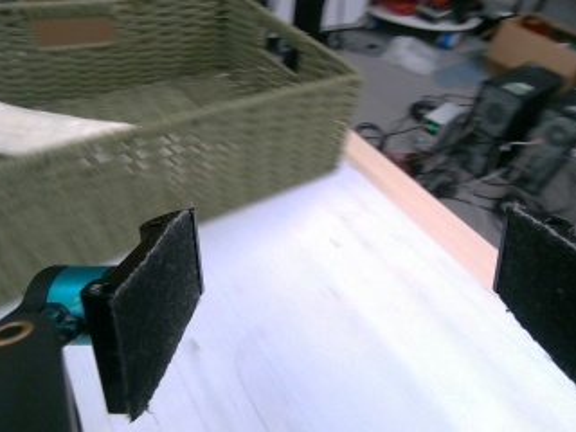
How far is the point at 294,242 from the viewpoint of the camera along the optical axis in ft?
1.203

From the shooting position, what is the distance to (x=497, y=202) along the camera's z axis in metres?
1.487

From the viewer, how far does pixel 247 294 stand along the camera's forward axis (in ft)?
1.059

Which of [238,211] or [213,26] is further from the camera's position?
[213,26]

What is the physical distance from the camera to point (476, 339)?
313 millimetres

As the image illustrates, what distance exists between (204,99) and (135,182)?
0.257 metres

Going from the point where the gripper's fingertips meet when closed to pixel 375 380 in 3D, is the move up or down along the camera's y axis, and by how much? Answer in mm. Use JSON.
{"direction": "down", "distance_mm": 114}

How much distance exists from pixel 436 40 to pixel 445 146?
1.344 m

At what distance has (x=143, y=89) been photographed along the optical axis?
52.2 centimetres

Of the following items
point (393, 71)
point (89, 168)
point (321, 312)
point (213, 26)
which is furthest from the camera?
point (393, 71)

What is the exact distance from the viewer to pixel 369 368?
28.8 centimetres

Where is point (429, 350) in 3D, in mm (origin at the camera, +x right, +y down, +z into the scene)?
(112, 106, 303)

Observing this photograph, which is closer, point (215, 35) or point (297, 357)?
point (297, 357)

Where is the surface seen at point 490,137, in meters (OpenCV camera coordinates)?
(0.779, -0.301, 1.462)

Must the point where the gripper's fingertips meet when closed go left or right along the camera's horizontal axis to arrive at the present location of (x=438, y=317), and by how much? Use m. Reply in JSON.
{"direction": "right", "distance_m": 0.113}

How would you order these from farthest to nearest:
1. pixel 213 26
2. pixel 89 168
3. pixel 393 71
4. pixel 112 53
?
1. pixel 393 71
2. pixel 213 26
3. pixel 112 53
4. pixel 89 168

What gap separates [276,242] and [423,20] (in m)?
2.666

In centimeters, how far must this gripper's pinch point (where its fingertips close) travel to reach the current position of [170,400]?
20.9

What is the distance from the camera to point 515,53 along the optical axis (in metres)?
2.177

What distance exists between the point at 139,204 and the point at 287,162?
0.475ft

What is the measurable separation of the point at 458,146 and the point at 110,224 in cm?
156.8

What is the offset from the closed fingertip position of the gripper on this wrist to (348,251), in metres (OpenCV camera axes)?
(0.042, 0.027, 0.253)

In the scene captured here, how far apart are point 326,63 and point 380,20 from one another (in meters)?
2.652

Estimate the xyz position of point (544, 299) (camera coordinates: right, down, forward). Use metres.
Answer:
(0.055, 0.018, 0.081)

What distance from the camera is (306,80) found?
42.8 cm

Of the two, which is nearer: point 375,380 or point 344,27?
point 375,380

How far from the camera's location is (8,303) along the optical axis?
0.295 meters
